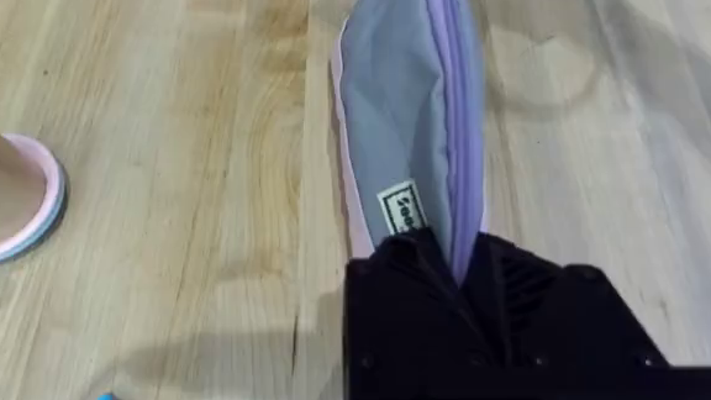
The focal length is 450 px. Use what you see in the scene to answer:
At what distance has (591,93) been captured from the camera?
1.073ft

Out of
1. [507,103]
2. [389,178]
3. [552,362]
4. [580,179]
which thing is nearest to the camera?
[552,362]

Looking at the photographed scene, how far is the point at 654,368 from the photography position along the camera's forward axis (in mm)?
97

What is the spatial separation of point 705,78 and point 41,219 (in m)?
0.45

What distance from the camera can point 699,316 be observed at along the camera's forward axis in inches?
10.39

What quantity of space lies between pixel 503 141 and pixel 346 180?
110 mm

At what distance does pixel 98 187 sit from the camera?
10.57 inches

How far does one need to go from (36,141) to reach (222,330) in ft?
0.57

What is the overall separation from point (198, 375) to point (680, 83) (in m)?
0.38

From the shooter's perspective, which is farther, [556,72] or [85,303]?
[556,72]

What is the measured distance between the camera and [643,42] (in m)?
0.35

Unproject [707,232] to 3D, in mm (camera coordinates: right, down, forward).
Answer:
(218, 20, 287)

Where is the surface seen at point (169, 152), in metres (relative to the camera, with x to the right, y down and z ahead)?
(-0.118, -0.030, 0.282)

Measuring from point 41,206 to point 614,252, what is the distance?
0.33m

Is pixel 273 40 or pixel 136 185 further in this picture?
pixel 273 40

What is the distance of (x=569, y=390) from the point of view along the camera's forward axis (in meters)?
0.09

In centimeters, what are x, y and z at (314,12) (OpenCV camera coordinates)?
(-3.1, -14.1, 34.0)

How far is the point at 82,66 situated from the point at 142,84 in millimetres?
46

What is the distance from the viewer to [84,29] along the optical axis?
318 mm

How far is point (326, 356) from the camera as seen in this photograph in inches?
9.39

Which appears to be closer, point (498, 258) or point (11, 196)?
point (498, 258)

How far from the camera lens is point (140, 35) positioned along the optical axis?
31.9cm

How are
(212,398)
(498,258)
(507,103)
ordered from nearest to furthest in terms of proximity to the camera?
(498,258)
(212,398)
(507,103)
